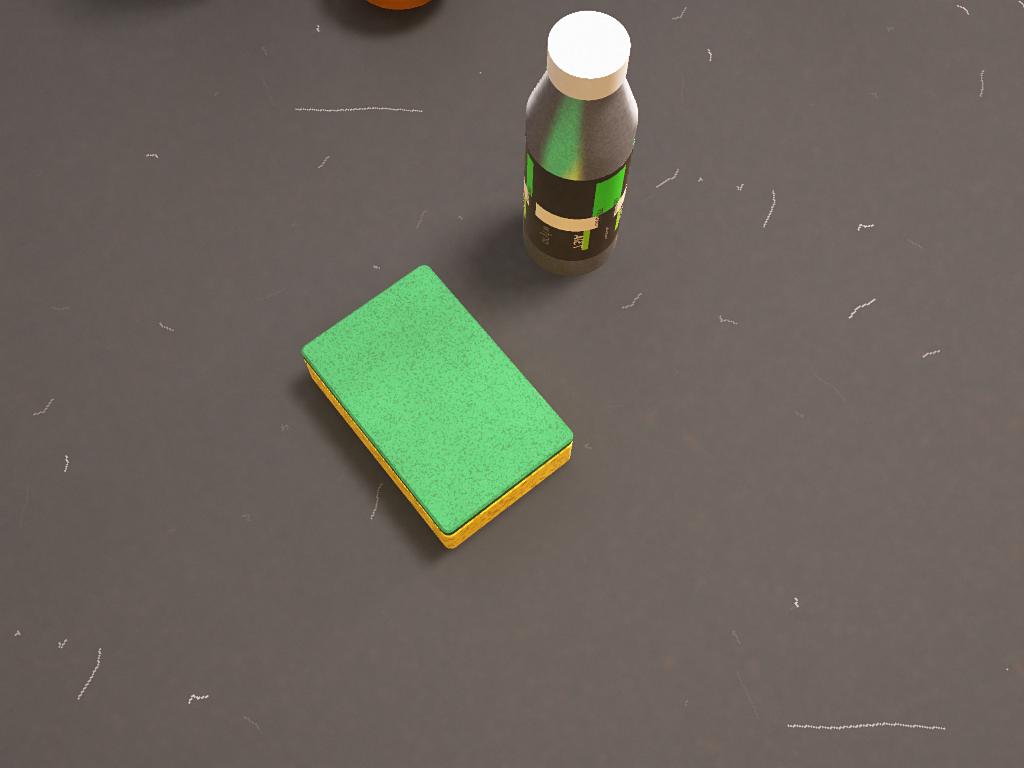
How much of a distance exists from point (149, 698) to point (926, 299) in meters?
0.38

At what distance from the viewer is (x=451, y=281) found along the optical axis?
21.09 inches

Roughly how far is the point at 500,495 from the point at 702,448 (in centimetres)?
9.7

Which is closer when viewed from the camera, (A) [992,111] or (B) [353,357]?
(B) [353,357]

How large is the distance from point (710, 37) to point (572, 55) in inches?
7.89

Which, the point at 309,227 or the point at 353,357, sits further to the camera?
the point at 309,227

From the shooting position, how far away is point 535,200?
49.1cm

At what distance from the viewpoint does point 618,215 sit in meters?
0.51

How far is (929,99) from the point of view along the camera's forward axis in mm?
575

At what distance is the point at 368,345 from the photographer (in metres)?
0.49

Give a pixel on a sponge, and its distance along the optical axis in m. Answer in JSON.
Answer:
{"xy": [438, 405], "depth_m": 0.482}

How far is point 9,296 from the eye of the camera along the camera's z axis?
53.2cm

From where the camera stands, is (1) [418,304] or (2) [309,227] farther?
(2) [309,227]

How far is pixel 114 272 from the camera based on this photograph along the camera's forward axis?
537mm

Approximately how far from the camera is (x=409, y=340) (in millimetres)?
493

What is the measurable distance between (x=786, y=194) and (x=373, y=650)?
288mm

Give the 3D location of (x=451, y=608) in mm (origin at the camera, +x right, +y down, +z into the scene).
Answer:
(-25, 94, 479)

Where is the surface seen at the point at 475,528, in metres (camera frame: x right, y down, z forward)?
(-0.015, 0.061, 0.484)
